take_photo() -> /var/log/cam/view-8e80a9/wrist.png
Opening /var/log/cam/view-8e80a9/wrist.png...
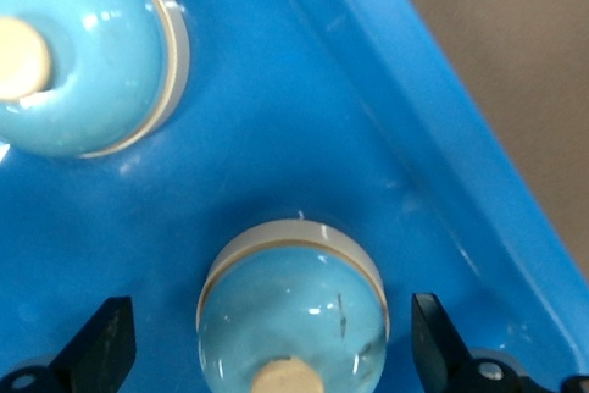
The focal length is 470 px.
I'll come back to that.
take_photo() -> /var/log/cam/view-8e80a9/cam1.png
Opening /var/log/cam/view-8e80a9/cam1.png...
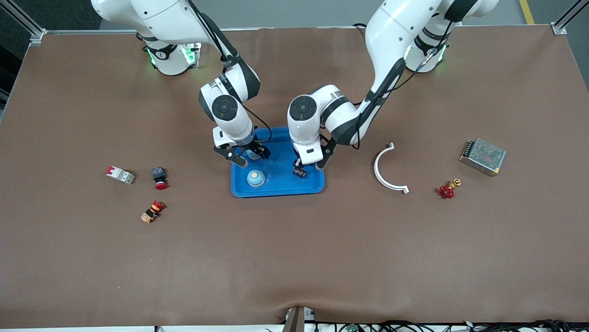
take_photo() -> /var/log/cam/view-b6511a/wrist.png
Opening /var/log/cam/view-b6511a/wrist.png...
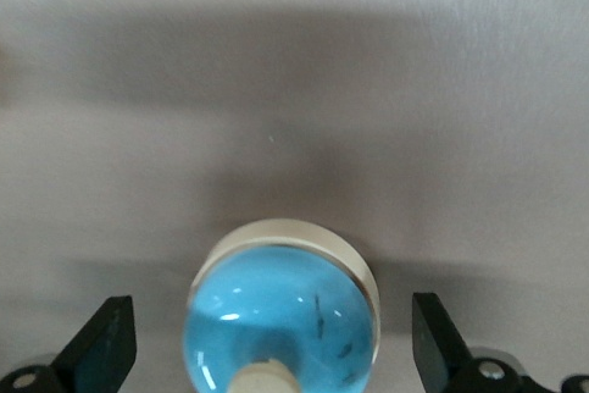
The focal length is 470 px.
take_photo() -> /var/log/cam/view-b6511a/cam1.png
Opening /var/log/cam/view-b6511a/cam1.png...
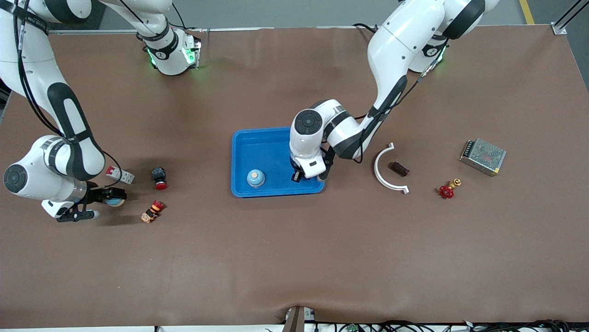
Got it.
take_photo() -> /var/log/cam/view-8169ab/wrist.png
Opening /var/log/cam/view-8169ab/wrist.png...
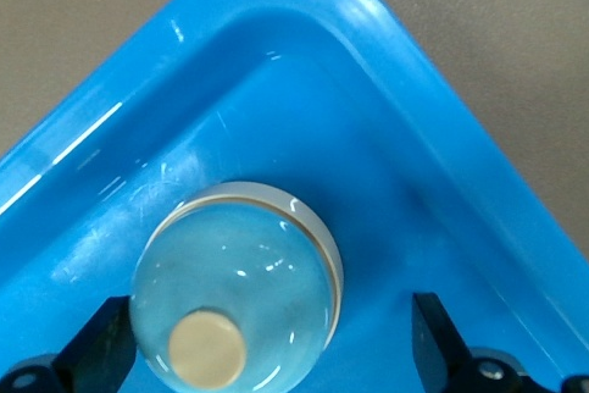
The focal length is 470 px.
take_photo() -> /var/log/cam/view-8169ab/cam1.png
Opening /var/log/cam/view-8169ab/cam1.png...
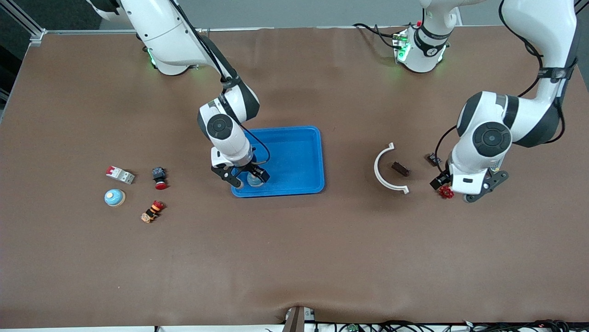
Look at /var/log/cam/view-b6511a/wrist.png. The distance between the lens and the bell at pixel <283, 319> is 129 millimeters.
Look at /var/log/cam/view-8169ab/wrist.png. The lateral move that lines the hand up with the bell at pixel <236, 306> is 6 millimeters to the left.
